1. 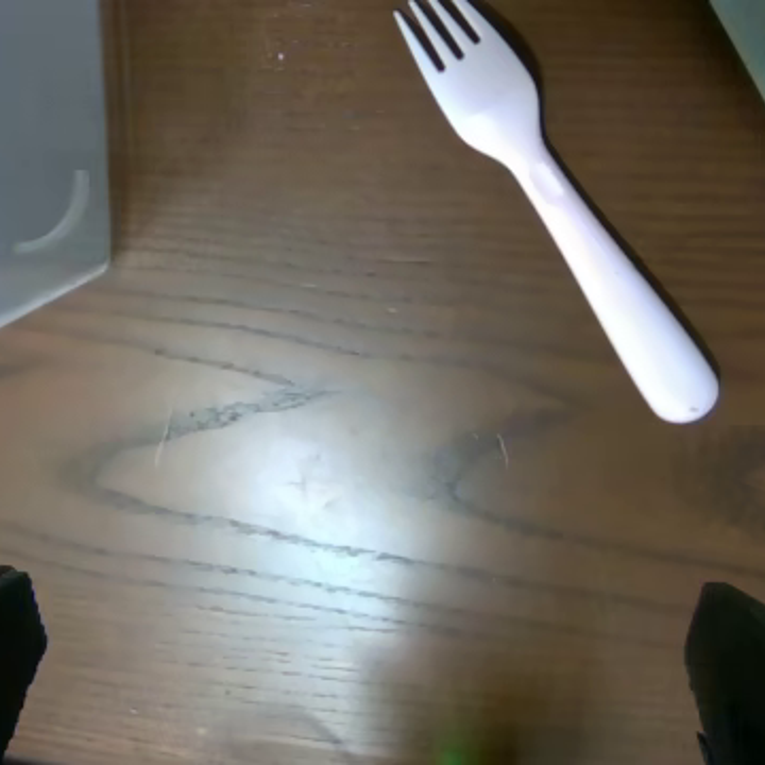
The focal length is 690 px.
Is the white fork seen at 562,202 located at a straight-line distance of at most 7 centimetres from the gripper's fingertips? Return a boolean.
false

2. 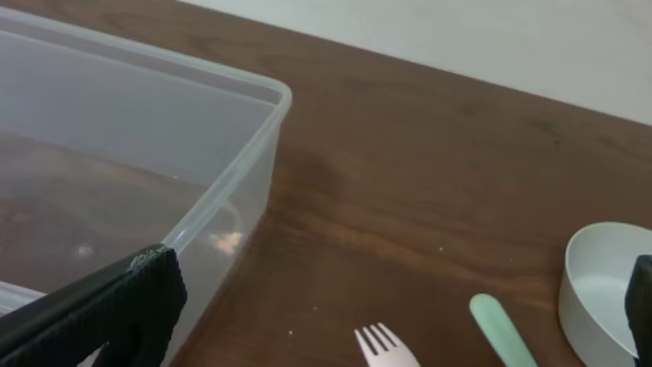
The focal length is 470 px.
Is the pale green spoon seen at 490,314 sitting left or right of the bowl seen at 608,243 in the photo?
left

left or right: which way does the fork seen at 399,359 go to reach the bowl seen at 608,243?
right

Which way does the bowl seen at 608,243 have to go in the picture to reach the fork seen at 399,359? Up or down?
down

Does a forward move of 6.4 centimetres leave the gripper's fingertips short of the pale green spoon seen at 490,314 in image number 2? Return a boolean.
true

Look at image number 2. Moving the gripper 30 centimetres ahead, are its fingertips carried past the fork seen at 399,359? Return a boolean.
true

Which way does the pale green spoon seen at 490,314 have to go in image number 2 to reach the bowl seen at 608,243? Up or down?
up

